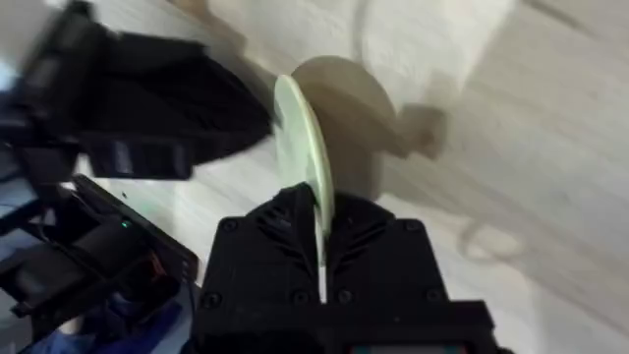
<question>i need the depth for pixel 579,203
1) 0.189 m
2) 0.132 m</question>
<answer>1)</answer>
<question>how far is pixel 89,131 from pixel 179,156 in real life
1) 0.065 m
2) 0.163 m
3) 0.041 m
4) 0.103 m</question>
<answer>3)</answer>
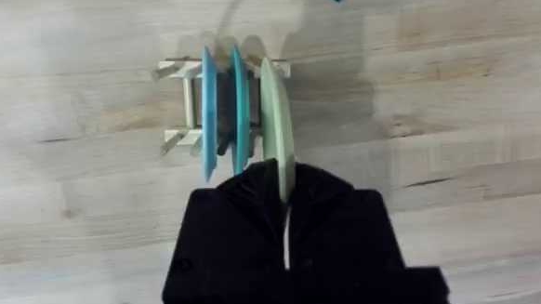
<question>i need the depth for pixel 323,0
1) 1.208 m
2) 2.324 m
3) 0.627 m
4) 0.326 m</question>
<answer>4)</answer>
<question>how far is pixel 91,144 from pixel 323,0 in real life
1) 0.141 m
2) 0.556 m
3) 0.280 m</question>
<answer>3)</answer>
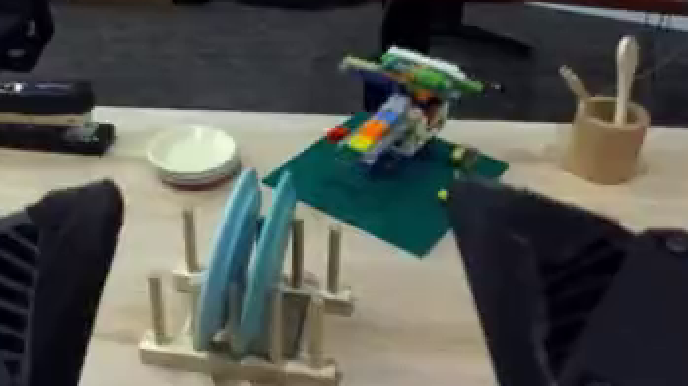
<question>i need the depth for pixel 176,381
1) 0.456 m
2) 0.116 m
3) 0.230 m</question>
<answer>1)</answer>
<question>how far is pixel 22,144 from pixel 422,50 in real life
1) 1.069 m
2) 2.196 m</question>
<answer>1)</answer>
